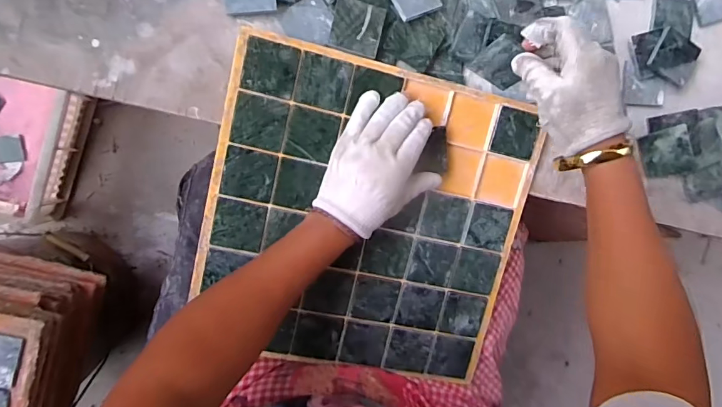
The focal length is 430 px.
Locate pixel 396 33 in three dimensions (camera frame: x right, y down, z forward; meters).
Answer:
(0.035, -0.167, 0.427)

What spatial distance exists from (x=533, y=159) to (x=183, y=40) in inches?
14.58

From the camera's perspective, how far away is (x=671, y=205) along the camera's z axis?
0.498 meters

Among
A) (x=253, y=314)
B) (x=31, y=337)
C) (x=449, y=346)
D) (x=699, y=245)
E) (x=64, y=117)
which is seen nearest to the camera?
(x=253, y=314)

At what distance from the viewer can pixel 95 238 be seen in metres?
0.796

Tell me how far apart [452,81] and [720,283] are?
1.008 metres

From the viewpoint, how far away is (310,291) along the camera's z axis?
17.87 inches

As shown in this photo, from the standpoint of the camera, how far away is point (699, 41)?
0.489 m

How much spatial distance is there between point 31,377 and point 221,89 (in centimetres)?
31.6

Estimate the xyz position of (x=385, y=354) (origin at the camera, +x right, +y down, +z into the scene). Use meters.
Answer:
(0.027, 0.165, 0.475)

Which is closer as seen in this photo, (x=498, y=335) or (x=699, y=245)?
(x=498, y=335)

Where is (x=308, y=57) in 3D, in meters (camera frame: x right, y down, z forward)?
(-0.050, -0.138, 0.413)

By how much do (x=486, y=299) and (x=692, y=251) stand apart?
0.819m

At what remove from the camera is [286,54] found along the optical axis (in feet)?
1.351

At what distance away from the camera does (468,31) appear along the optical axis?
1.426 ft

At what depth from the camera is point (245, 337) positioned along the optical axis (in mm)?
348

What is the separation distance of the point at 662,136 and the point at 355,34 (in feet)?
1.139

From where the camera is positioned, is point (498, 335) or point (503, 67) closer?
point (503, 67)

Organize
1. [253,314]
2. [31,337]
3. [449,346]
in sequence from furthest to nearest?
[449,346]
[31,337]
[253,314]

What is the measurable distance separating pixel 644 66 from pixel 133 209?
82.4 centimetres

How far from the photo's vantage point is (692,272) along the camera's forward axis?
1.010m

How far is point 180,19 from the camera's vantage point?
41.1cm

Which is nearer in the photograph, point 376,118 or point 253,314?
point 253,314
